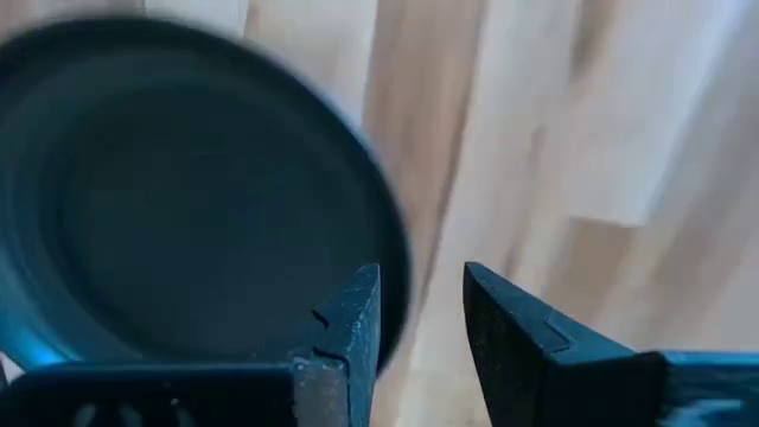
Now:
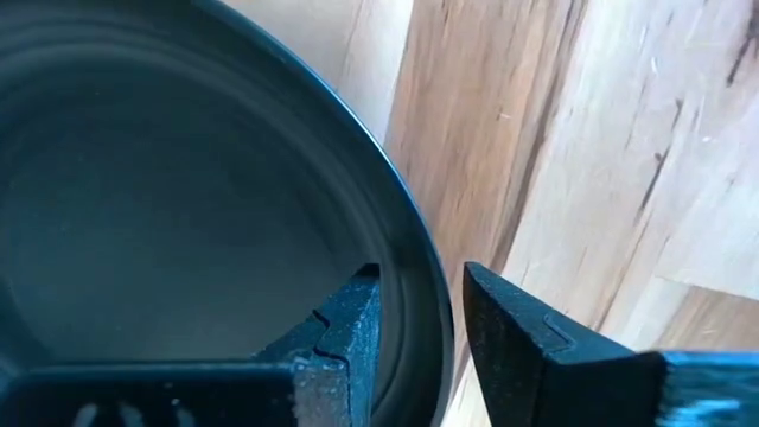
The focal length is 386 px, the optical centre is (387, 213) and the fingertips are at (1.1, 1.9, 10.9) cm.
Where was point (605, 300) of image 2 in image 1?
[512, 247]
